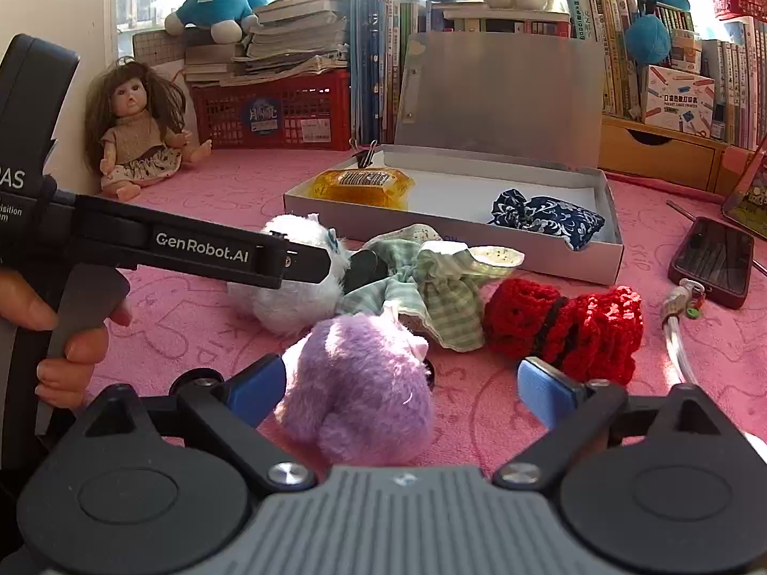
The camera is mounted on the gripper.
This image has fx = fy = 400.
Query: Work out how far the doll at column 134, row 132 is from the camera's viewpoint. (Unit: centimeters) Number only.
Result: 53
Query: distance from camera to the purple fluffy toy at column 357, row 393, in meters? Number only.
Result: 0.13
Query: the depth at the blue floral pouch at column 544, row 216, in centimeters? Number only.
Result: 31
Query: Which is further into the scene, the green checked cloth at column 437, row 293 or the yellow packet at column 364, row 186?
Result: yellow packet
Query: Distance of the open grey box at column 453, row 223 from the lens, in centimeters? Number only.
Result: 30
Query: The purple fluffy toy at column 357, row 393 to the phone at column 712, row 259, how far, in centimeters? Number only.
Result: 35
